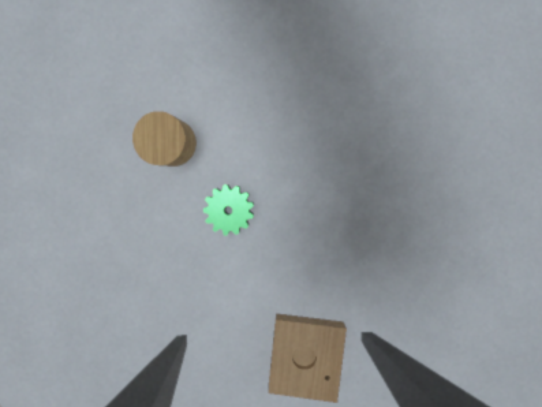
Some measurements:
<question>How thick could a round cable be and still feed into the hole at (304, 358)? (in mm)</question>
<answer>26</answer>
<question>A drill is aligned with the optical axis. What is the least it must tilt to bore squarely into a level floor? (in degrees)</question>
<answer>4</answer>
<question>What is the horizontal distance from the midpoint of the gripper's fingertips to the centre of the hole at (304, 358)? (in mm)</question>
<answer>140</answer>
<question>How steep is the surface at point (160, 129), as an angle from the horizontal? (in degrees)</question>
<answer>0</answer>
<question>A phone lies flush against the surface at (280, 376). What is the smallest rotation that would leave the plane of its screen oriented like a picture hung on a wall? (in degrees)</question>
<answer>90</answer>
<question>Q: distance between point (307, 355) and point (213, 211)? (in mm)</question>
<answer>188</answer>
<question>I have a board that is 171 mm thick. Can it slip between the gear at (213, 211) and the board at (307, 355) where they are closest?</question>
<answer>No</answer>
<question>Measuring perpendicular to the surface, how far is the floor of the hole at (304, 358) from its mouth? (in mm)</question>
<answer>8</answer>
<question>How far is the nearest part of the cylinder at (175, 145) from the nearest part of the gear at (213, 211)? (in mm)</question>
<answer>43</answer>
